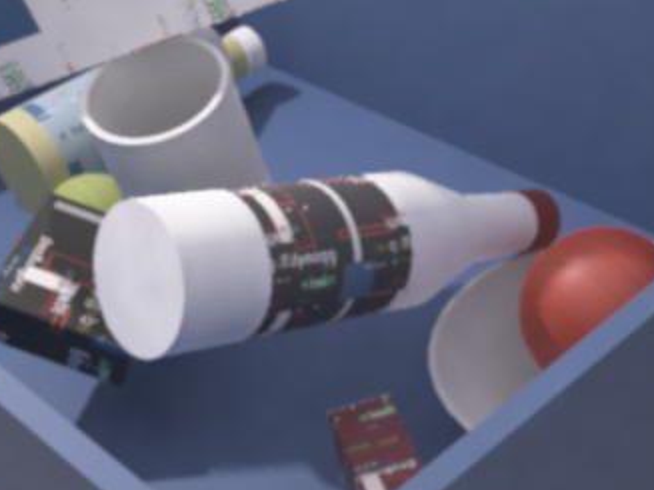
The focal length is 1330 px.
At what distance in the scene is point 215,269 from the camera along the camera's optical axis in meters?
0.49

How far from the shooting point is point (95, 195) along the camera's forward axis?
2.366ft

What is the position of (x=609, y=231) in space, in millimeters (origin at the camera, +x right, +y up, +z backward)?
(126, 6, -590)

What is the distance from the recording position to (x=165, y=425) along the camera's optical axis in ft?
2.14

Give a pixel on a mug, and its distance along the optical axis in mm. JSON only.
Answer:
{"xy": [167, 103], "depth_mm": 637}

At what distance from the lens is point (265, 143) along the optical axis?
33.47 inches

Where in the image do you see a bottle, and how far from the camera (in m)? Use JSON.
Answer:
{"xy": [297, 255], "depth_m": 0.512}

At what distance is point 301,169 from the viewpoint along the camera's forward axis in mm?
820

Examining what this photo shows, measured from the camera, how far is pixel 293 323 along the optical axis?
0.53 metres

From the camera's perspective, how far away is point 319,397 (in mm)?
651

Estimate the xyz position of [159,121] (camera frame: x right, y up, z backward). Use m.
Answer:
(-0.080, 0.059, -0.643)

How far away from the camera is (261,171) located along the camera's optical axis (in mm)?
624
